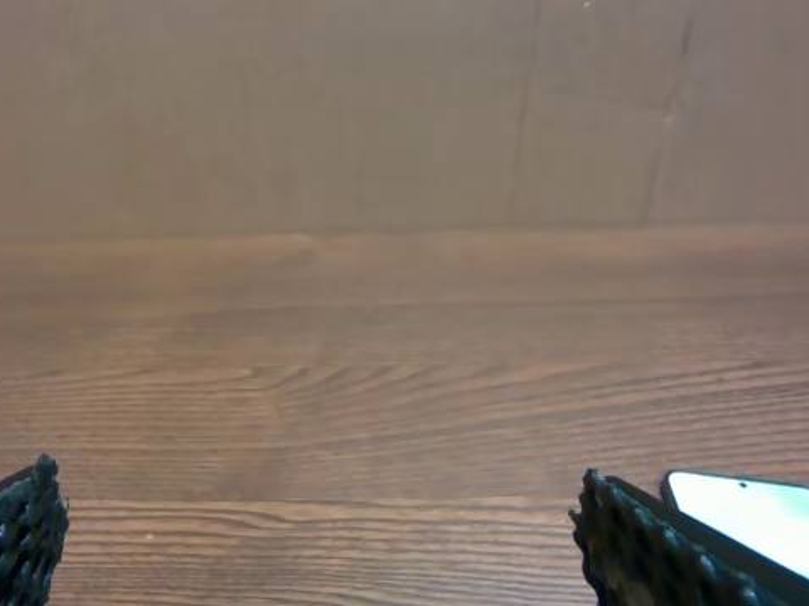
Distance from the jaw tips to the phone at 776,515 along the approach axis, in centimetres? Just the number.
12.5
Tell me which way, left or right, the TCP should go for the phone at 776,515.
right
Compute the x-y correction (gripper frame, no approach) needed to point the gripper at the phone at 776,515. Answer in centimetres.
right 22.4 / down 14.0
